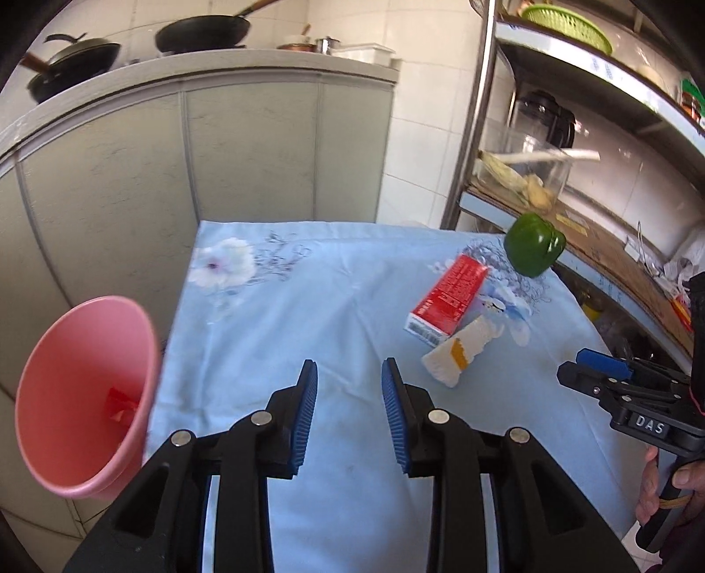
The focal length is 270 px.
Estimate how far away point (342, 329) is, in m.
0.24
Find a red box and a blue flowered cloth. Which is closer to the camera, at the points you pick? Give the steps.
Red box: at (434, 321), depth ≈ 22.5 cm
Blue flowered cloth: at (272, 297), depth ≈ 25.6 cm
Comparison: 22.5 < 25.6
Closer: red box
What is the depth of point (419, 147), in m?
0.88
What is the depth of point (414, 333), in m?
0.24
